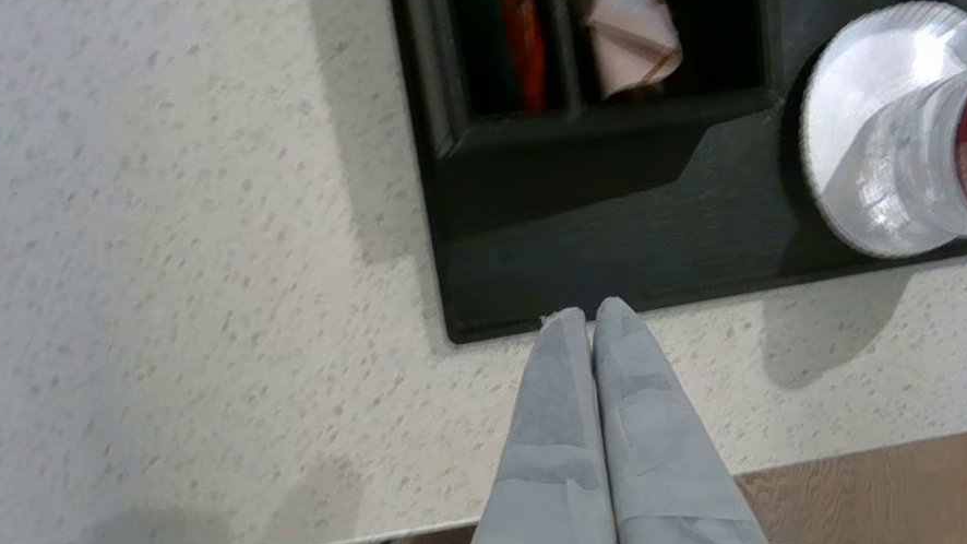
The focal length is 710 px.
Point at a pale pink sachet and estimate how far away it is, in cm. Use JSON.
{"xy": [633, 35], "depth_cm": 22.2}
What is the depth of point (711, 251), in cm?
31.3
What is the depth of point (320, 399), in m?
0.300
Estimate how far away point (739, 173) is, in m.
0.308
